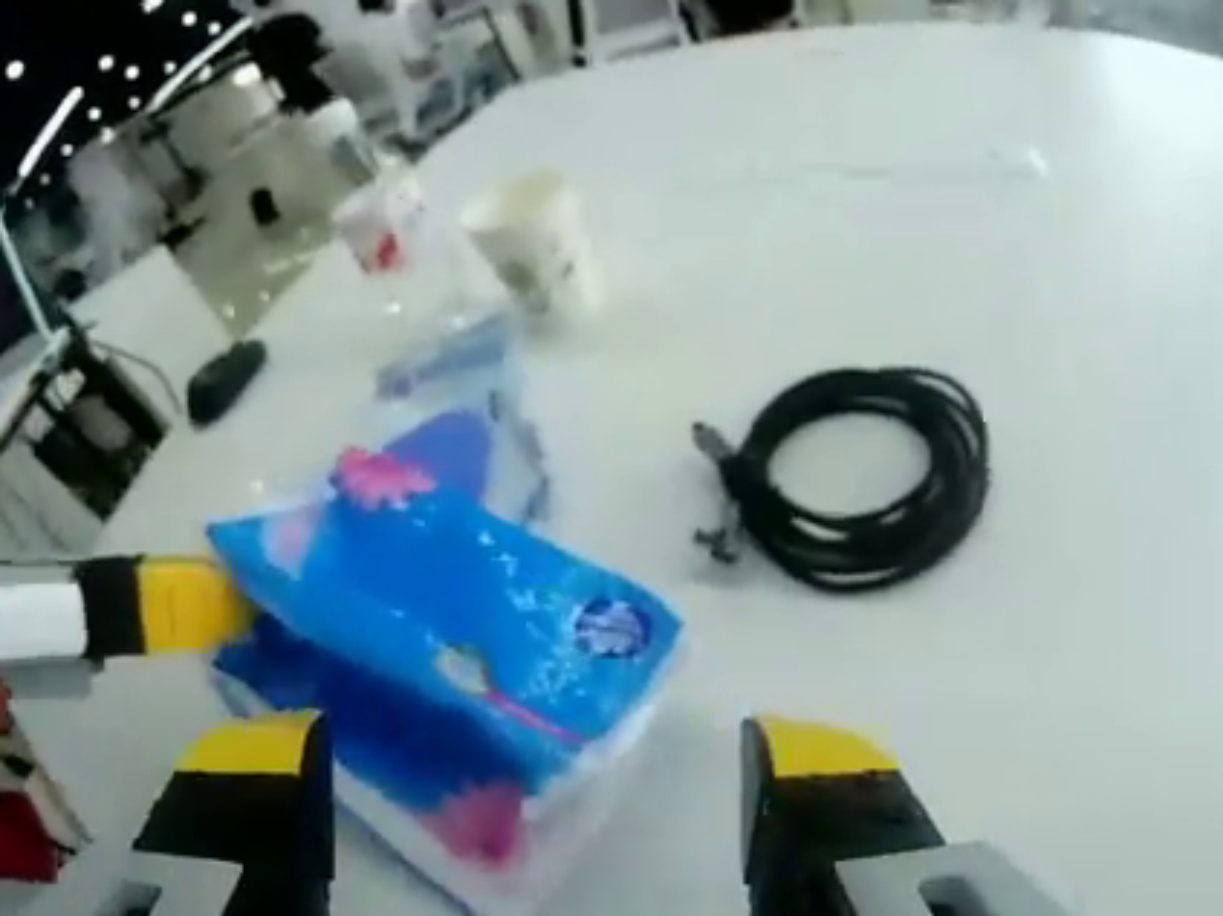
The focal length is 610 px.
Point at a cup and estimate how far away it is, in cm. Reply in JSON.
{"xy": [524, 223], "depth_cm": 31.5}
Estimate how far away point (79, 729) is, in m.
0.292
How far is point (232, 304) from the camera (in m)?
3.440
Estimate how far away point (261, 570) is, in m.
0.165
